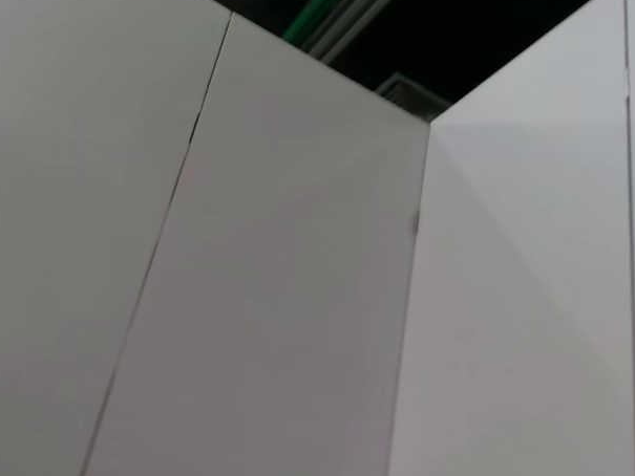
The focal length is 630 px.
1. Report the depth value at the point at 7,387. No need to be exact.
63 cm.
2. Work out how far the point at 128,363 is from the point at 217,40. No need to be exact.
45 cm.
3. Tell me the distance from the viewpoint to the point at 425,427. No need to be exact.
82 cm.
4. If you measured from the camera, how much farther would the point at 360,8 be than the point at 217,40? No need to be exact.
96 cm.
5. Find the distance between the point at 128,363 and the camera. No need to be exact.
70 cm.
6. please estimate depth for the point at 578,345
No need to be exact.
65 cm.
